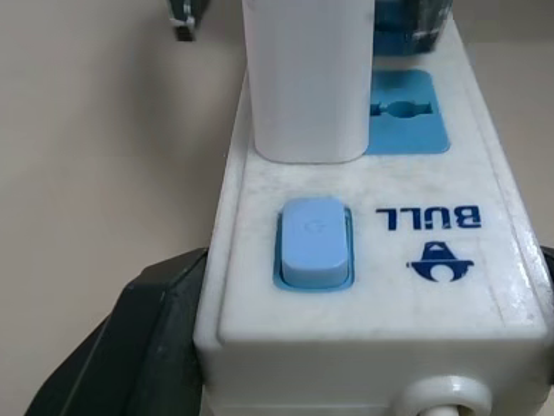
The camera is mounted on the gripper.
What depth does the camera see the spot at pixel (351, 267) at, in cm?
9.0 centimetres
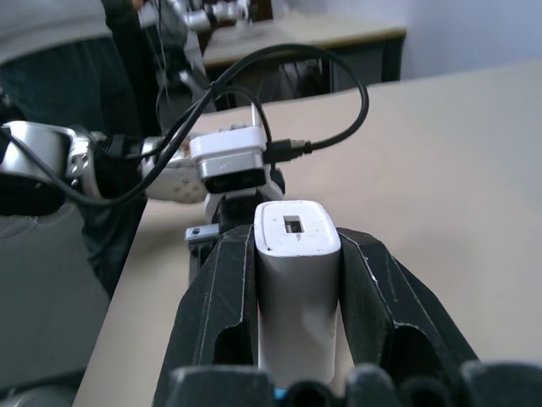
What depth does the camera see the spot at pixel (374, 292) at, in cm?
6.5 centimetres
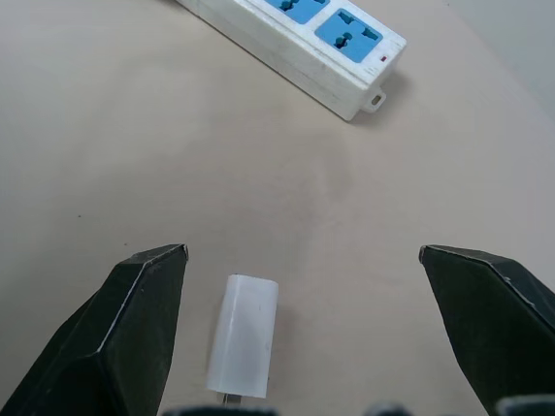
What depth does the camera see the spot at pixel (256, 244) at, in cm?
21.4 centimetres
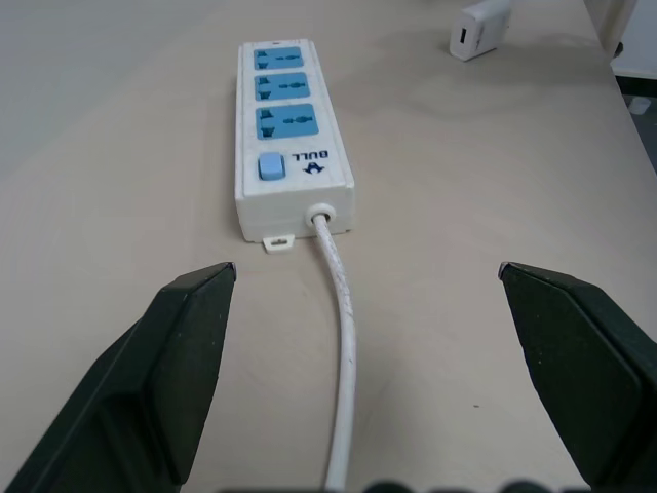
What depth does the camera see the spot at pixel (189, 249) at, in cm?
20.6 centimetres
